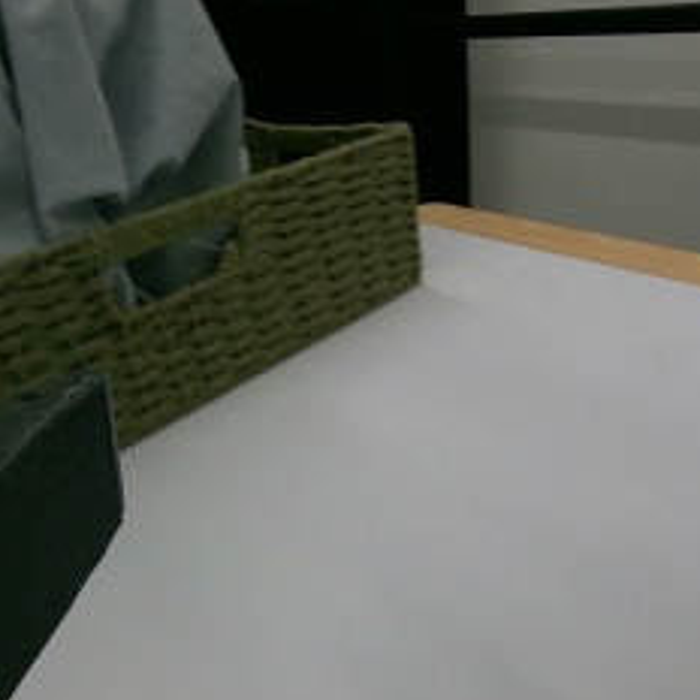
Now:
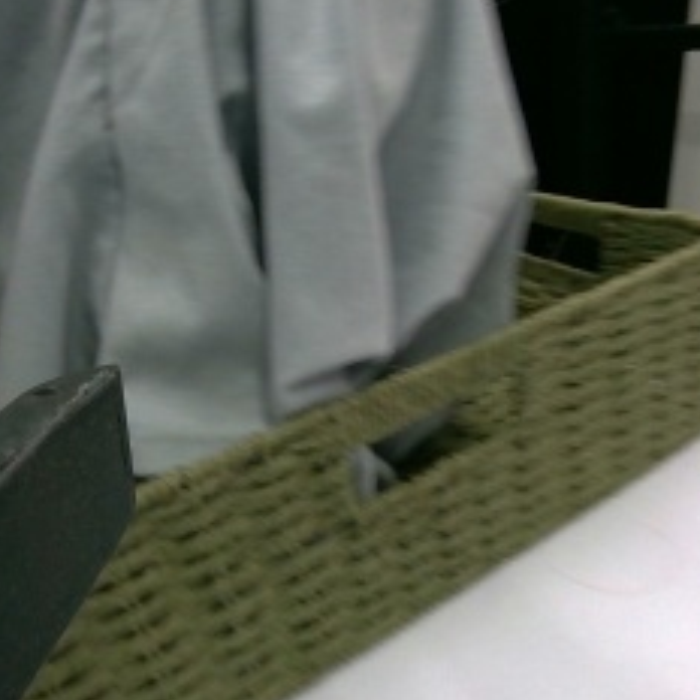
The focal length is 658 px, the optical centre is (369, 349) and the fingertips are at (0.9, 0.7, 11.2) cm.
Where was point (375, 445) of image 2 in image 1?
[128, 266]
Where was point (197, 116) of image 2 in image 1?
out of view
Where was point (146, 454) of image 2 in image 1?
out of view
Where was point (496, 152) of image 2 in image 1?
[196, 57]
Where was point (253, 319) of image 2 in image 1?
[20, 165]
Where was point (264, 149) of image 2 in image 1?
[10, 45]
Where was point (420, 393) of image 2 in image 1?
[157, 228]
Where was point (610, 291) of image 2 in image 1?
[301, 166]
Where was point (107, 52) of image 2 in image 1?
out of view
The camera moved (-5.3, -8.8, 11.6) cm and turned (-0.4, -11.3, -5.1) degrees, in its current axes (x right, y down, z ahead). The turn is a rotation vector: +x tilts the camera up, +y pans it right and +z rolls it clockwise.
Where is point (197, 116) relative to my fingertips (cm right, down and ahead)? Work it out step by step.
Match in image 1: out of view, so can't triangulate
Depth by eye ≈ 19.9 cm
Right of the camera = (x - centre x) * depth / focal length = (197 - 369) * 19.9 / 658 = -5.2 cm
Down from the camera = (y - centre y) * depth / focal length = (116 - 349) * 19.9 / 658 = -7.0 cm
Offset = (right, down, depth) - fingertips = (-5.2, -7.0, 19.9) - (0.9, 0.7, 11.2) = (-6.1, -7.7, 8.7) cm
Between the fingers? no
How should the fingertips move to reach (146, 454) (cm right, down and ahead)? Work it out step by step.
Match in image 1: out of view, so can't triangulate
Depth by eye ≈ 22.0 cm
Right of the camera = (x - centre x) * depth / focal length = (146 - 369) * 22.0 / 658 = -7.5 cm
Down from the camera = (y - centre y) * depth / focal length = (454 - 349) * 22.0 / 658 = 3.5 cm
Offset = (right, down, depth) - fingertips = (-7.5, 3.5, 22.0) - (0.9, 0.7, 11.2) = (-8.4, 2.8, 10.8) cm
Between the fingers? no
